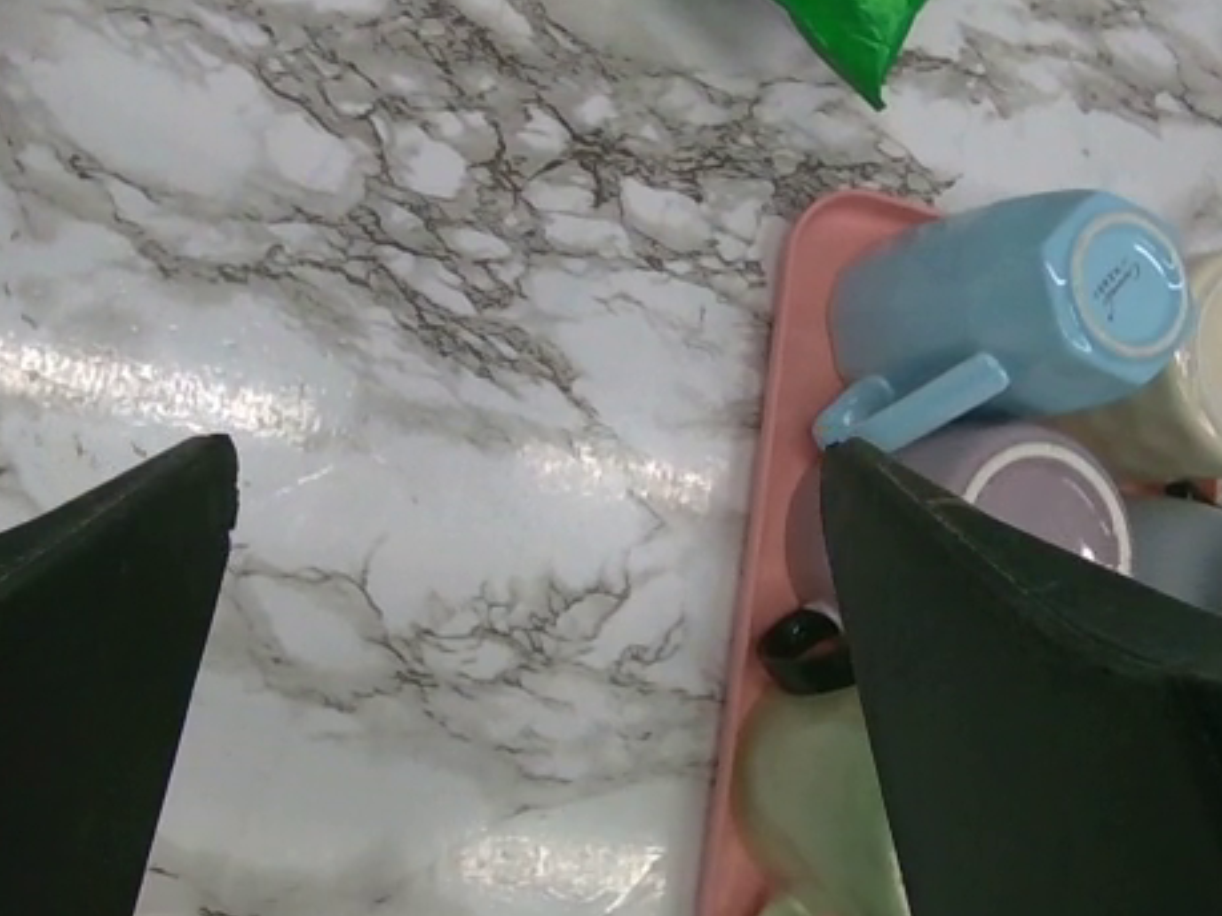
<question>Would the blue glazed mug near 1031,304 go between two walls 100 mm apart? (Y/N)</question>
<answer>Y.</answer>
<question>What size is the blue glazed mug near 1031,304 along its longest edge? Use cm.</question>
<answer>12.3 cm.</answer>
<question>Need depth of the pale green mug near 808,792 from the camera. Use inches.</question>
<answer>About 13.1 in from the camera.</answer>
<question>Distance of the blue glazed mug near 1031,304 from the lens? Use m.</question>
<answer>About 0.323 m from the camera.</answer>
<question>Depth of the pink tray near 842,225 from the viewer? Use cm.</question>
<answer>I'd say 42.3 cm.</answer>
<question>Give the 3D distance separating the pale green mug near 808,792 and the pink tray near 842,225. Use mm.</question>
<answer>It's about 214 mm.</answer>
